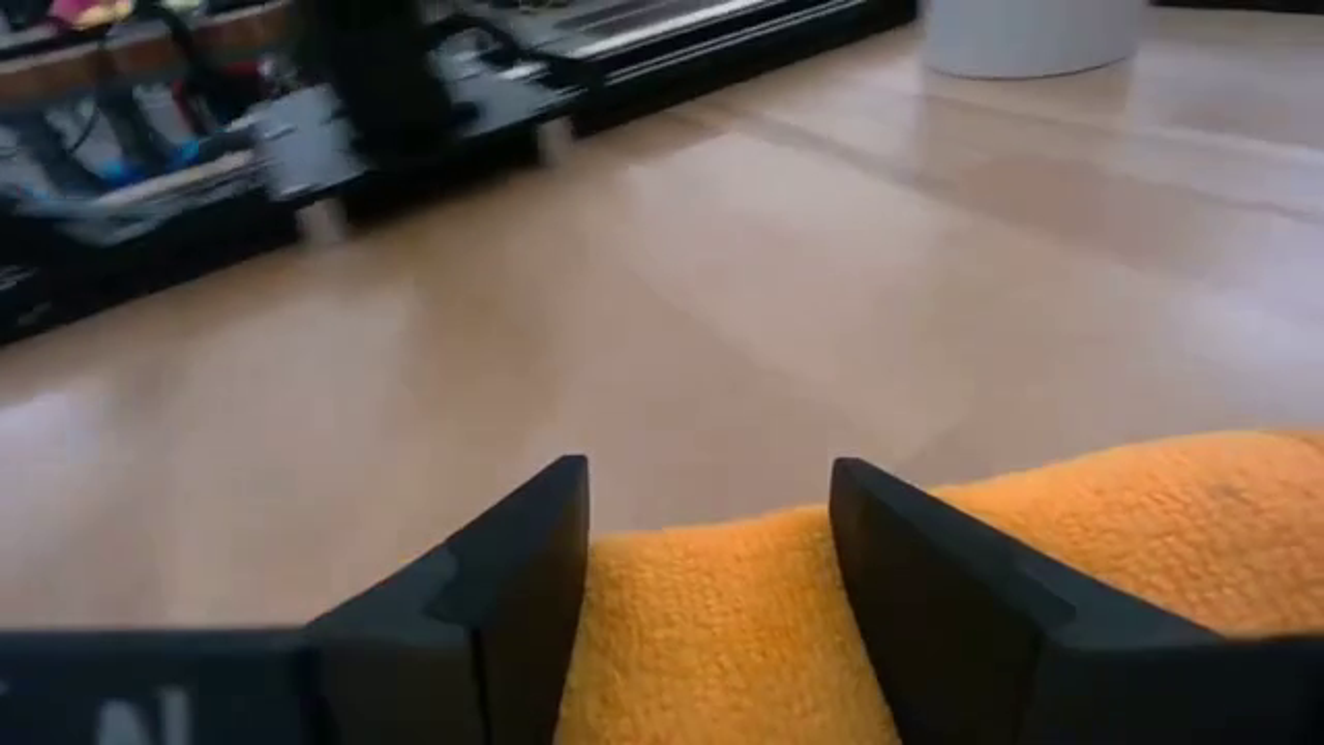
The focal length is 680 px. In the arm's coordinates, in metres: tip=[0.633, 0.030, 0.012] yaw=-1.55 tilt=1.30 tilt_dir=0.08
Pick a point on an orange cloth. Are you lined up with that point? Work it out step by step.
Orange cloth: pixel (718, 650)
Where the gripper would land if lowered vertically: (733, 506)
Error right in the picture ≈ -0.005 m
Error up in the picture ≈ -0.026 m
Picture right, in the arm's axes = (cos(yaw), sin(yaw)) = (cos(-1.55), sin(-1.55)) = (0.021, -1.000)
Picture up, in the arm's axes = (-sin(yaw), cos(yaw)) = (1.000, 0.021)
Move = error right * picture right + error up * picture up = -0.005 * (0.021, -1.000) + (-0.026) * (1.000, 0.021) = (-0.026, 0.004) m
Target = tip + move = (0.633, 0.030) + (-0.026, 0.004) = (0.607, 0.034) m
Length of the move = sqrt((-0.026)^2 + 0.004^2) = 0.026 m
Lined up (within 0.02 m)? 0.026 >= 0.02, so no
